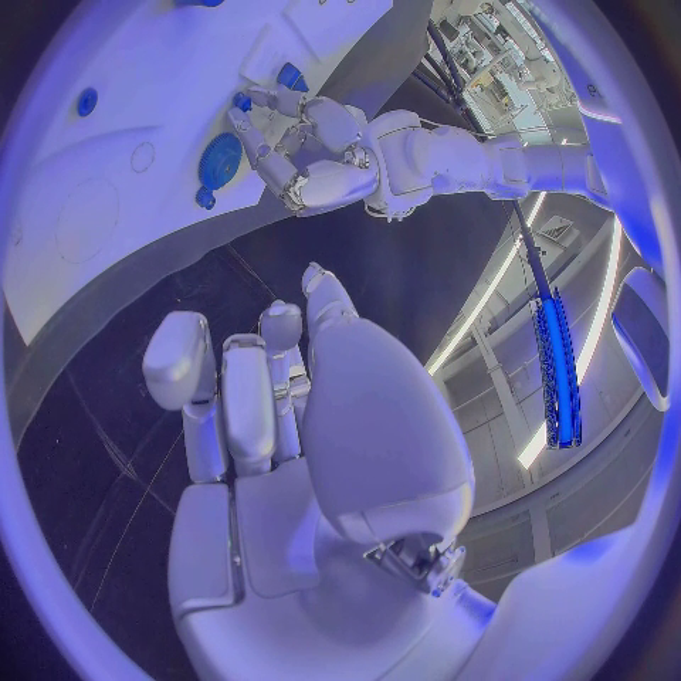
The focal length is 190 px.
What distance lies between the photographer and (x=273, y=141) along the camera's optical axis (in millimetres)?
226

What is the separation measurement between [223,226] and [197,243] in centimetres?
5.8

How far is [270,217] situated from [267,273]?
1.201 ft

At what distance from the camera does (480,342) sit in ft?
6.543

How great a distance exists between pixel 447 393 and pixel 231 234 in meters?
2.861

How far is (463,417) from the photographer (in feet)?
6.791

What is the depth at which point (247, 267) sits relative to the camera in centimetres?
75.3

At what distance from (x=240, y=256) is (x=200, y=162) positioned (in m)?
0.650

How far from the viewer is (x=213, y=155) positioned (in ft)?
0.490

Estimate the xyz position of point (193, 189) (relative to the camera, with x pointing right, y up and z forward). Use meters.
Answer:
(-0.169, 0.145, 0.167)

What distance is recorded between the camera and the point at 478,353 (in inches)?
85.48

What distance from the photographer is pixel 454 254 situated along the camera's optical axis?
886 mm

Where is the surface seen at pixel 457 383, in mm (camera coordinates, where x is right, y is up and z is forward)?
(1755, -502, 2360)

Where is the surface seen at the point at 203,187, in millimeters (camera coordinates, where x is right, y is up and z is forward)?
(-159, 149, 175)

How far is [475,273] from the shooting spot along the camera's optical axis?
3.085 ft

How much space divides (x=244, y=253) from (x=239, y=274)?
3.36 inches

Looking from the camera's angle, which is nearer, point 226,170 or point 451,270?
point 226,170

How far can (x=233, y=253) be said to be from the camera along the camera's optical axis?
2.309 feet

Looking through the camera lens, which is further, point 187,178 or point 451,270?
point 451,270

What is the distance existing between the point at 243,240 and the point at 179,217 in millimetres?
611
